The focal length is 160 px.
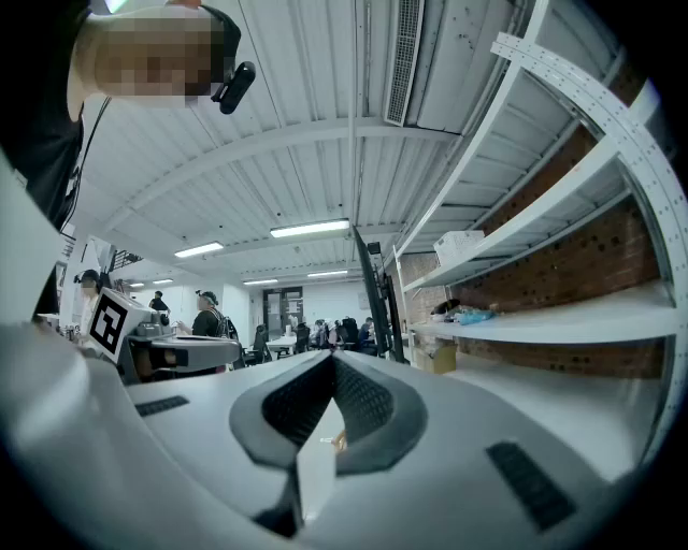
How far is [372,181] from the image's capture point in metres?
1.97

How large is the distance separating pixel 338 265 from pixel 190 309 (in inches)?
181.57

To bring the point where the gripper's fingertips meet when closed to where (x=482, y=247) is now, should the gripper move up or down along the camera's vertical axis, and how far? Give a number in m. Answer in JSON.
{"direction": "up", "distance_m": 0.176}

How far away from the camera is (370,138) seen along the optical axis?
4.488ft

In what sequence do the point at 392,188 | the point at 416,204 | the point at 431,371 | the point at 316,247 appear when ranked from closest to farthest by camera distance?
the point at 431,371
the point at 392,188
the point at 416,204
the point at 316,247

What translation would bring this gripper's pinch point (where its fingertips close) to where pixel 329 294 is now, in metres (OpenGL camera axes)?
(-0.217, -0.612, -4.901)

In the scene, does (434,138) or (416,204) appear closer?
(434,138)

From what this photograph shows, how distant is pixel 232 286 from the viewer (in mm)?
4488

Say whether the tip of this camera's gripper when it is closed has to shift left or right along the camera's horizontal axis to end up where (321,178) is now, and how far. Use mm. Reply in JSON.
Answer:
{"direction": "left", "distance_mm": 178}

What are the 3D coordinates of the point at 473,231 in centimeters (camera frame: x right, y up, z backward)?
(99.4, 30.7, -95.2)

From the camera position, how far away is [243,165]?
149.0cm

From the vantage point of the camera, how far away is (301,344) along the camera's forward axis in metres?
3.20

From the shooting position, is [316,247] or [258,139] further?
[316,247]

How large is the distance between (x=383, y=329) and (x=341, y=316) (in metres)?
4.23

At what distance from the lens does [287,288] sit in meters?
4.95

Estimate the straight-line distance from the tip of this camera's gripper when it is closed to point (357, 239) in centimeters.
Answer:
82.1

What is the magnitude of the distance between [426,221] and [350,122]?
39.66 inches

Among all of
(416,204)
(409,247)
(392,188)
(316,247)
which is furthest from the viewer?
(316,247)

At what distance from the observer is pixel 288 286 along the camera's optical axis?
495.6cm

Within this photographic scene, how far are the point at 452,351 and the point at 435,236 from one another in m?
1.09

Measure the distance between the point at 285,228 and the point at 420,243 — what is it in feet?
5.81

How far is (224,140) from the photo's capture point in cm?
113.9

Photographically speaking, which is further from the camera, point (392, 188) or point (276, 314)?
point (276, 314)

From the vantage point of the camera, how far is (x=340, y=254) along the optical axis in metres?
4.19

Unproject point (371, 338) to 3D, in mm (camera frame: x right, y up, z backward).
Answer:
(820, -1543, -3619)

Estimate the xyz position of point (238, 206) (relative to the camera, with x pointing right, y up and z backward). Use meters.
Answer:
(-1.464, 0.997, -2.098)

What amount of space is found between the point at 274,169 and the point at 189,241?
256.8cm
